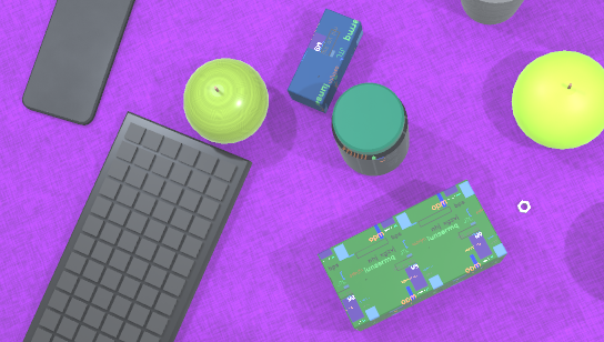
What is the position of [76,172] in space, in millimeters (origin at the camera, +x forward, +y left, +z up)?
(937, 217, -2)

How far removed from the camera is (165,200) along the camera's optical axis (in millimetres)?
906

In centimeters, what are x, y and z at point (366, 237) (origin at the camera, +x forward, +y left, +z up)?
(81.4, -5.3, -5.4)

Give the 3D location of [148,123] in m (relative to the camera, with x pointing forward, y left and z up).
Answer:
(0.922, 0.145, 0.044)

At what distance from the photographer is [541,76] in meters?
0.827

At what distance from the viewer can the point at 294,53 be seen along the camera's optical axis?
36.68 inches

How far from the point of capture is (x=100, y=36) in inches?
37.43

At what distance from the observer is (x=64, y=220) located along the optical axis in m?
0.929

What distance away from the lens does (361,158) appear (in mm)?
822

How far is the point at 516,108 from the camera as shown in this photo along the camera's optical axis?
33.29 inches

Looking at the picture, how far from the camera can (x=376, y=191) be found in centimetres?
89.8

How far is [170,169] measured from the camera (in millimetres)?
910
